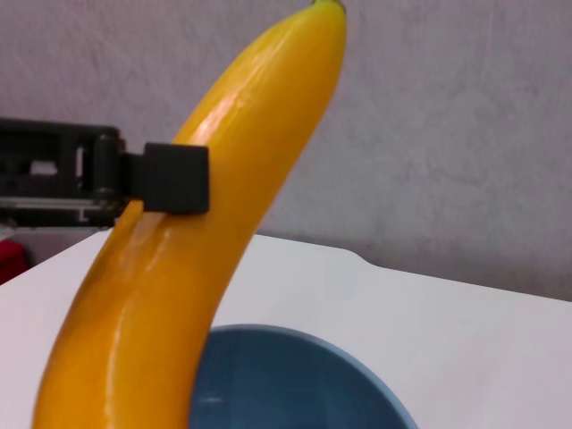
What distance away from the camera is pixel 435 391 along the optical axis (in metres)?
0.424

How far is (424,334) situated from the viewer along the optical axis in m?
0.488

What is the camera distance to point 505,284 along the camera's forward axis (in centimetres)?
55.6

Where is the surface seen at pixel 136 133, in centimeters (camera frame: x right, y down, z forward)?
(-23.1, -12.2, 80.7)

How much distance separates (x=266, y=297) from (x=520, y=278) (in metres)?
0.260

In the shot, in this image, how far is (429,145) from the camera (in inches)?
21.27

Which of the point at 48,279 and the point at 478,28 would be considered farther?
the point at 48,279

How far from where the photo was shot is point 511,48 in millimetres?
457

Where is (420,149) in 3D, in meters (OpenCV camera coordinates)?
(0.130, -0.067, 0.548)

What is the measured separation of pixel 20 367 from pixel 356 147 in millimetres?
409

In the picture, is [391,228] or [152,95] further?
[152,95]

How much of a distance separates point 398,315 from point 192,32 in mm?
412

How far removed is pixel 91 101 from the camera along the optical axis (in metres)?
0.835

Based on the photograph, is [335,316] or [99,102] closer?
[335,316]

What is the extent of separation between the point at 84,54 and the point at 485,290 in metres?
0.636

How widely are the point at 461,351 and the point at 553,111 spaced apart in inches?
8.51

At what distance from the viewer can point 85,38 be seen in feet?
2.547

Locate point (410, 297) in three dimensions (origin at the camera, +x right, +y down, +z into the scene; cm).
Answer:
(11.9, 8.2, 54.3)

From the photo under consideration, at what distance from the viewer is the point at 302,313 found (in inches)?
21.58

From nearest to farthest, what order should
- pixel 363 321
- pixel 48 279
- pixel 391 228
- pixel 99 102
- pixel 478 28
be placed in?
pixel 478 28 → pixel 363 321 → pixel 391 228 → pixel 48 279 → pixel 99 102

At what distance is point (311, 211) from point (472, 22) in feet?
0.963

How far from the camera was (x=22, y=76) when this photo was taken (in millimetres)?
915

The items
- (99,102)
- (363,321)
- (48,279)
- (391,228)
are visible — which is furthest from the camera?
(99,102)
